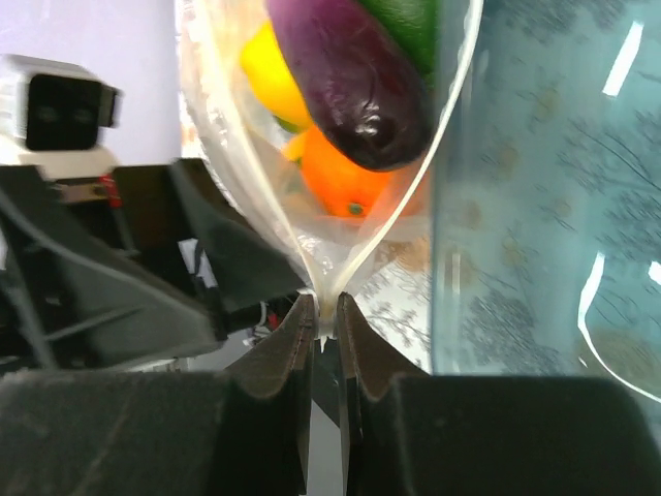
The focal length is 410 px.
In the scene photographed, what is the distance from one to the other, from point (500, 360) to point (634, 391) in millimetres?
74

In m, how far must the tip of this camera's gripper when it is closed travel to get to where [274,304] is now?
0.345

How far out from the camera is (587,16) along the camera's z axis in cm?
19.0

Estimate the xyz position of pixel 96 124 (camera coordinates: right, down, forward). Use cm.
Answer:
(-13.4, -7.3, 23.0)

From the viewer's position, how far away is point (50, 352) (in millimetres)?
169

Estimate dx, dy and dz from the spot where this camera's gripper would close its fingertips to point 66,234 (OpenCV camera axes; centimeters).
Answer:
(-11.0, -2.7, 2.0)

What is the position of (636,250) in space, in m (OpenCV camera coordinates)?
(0.148, -0.001, 0.194)

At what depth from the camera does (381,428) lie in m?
0.040

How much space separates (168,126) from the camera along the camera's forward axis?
0.640 m

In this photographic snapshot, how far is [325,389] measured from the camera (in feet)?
1.453

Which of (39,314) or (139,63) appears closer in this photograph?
(39,314)

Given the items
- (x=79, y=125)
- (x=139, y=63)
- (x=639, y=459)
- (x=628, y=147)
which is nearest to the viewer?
(x=639, y=459)

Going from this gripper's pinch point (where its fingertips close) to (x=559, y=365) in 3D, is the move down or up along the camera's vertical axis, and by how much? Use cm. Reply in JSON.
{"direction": "down", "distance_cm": 4.7}

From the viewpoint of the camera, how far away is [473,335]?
278 mm

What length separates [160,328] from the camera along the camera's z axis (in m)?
0.162

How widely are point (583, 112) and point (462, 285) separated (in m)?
0.125

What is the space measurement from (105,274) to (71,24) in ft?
1.704

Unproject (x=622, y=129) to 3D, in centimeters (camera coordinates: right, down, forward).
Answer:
(13.7, -5.8, 18.8)

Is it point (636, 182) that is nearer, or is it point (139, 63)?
point (636, 182)

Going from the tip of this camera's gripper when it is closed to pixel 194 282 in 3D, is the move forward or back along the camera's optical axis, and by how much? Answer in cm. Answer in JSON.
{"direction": "forward", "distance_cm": 10.7}

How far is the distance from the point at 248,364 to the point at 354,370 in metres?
0.022

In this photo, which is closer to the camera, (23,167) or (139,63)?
(23,167)

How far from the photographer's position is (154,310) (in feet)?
0.530

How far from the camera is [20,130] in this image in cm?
20.2

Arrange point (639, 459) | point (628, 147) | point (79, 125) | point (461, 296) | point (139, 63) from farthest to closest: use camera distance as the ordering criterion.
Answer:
point (139, 63) > point (461, 296) > point (79, 125) > point (628, 147) > point (639, 459)

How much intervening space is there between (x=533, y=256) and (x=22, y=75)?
11.17 inches

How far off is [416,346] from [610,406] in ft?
0.984
